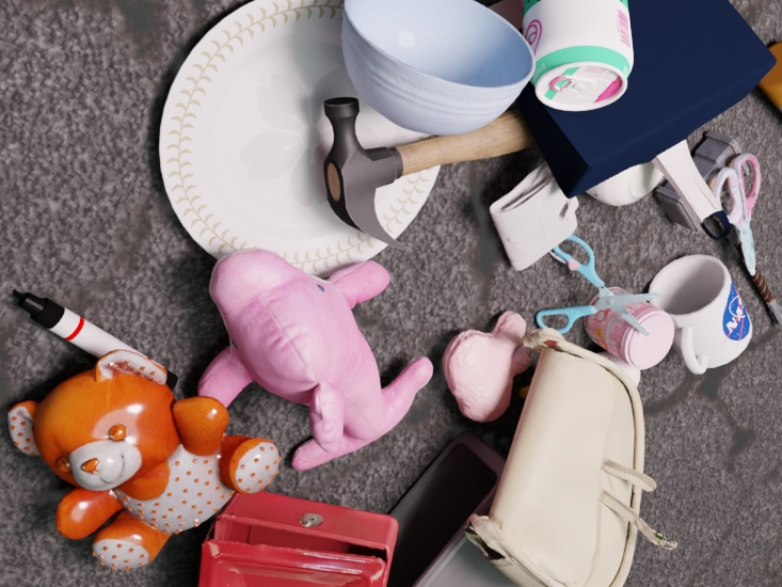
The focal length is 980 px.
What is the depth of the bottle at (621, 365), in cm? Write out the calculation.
Opposite edges: (519, 388), (641, 377)
Physical size parallel to the image plane ≈ 12.9 cm
Size in pixels = sqrt((641 - 519)^2 + (388 - 377)^2) = 122 px
Distance = focal length * physical size / size in pixels = 980 * 12.9 / 122 = 103.6 cm
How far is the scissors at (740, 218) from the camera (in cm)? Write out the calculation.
Opposite edges: (754, 154), (748, 273)
Physical size parallel to the image plane ≈ 13.1 cm
Size in pixels = sqrt((754 - 748)^2 + (273 - 154)^2) = 119 px
Distance = focal length * physical size / size in pixels = 980 * 13.1 / 119 = 107.9 cm
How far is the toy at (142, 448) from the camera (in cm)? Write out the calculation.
Opposite edges: (70, 539), (264, 437)
Physical size parallel to the image plane ≈ 16.8 cm
Size in pixels = sqrt((264 - 70)^2 + (539 - 437)^2) = 219 px
Distance = focal length * physical size / size in pixels = 980 * 16.8 / 219 = 75.2 cm
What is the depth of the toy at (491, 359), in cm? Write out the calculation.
Opposite edges: (499, 316), (498, 417)
Physical size parallel to the image plane ≈ 10.0 cm
Size in pixels = sqrt((499 - 498)^2 + (417 - 316)^2) = 101 px
Distance = focal length * physical size / size in pixels = 980 * 10.0 / 101 = 97.0 cm
